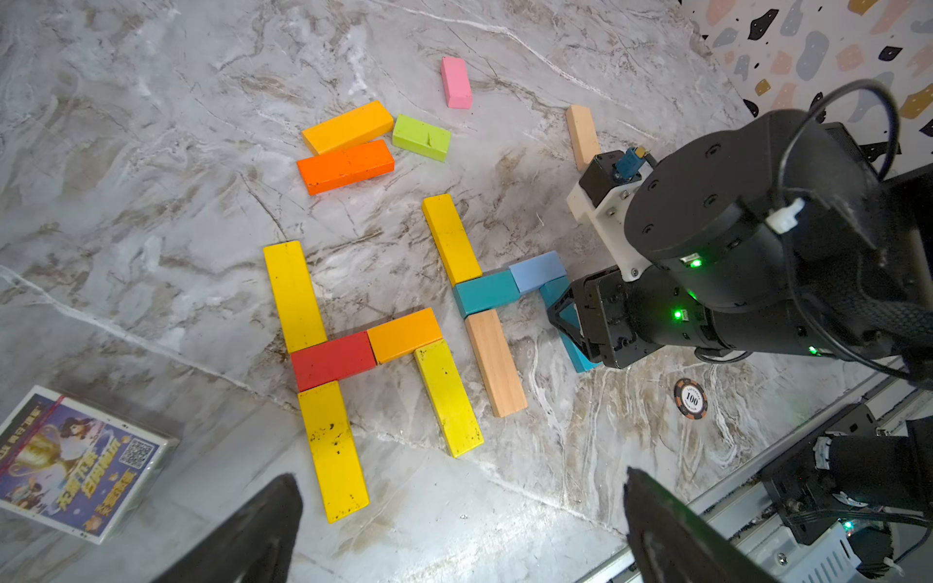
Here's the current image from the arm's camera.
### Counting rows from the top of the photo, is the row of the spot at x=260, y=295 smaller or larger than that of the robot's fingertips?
Smaller.

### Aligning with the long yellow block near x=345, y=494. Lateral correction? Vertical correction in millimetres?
Left: 84 mm; down: 135 mm.

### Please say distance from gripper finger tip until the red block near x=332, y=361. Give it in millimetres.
About 196 mm.

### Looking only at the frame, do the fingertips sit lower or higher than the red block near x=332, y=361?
Lower.

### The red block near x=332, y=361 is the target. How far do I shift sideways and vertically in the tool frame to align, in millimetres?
Left: 103 mm; down: 69 mm.

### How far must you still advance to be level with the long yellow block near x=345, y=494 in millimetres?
About 91 mm.

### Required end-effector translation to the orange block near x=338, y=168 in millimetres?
Left: 119 mm; up: 54 mm; forward: 277 mm.

